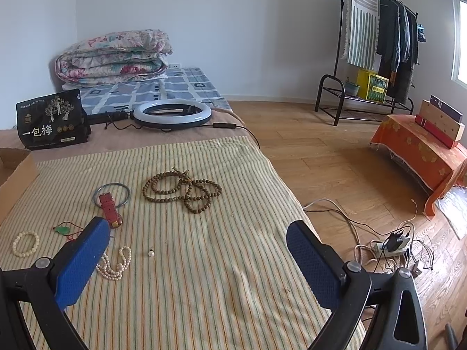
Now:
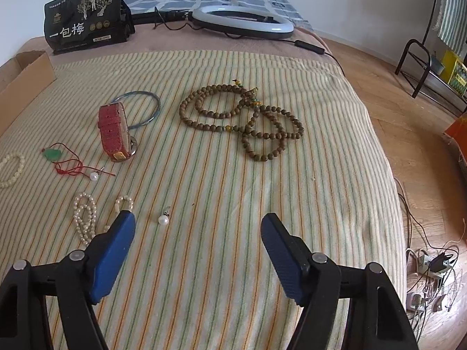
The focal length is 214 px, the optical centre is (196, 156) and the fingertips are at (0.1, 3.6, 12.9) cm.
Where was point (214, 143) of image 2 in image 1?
[168, 208]
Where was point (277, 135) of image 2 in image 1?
[205, 196]
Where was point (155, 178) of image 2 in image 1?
[139, 234]
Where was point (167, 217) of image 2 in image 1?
[153, 252]
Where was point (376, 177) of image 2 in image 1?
[279, 202]
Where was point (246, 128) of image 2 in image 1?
[186, 196]
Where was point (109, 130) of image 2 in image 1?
[109, 209]
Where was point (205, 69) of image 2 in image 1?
[152, 162]
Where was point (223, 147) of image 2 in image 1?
[174, 210]
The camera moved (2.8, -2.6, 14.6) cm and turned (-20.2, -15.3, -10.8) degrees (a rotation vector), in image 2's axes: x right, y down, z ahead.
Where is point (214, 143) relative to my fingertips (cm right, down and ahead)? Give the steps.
Same point in image 1: (168, 208)
Lens distortion: too large to triangulate
Depth ≈ 21.7 cm
Right of the camera = (x − centre x) × depth / focal length = (214 − 196) × 21.7 / 214 = 1.8 cm
Down from the camera = (y − centre y) × depth / focal length = (143 − 156) × 21.7 / 214 = -1.3 cm
From the fingertips = (right, down, depth) − fingertips = (1.8, -1.3, 21.7) − (0.1, 3.6, 12.9) = (1.7, -4.9, 8.8) cm
Between the fingers? no
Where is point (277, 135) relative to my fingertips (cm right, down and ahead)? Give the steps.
Same point in image 1: (205, 196)
Lens distortion: too large to triangulate
Depth ≈ 20.8 cm
Right of the camera ≈ 8.4 cm
Down from the camera ≈ -2.2 cm
From the fingertips = (right, down, depth) − fingertips = (8.4, -2.2, 20.8) − (0.1, 3.6, 12.9) = (8.3, -5.8, 7.9) cm
Between the fingers? no
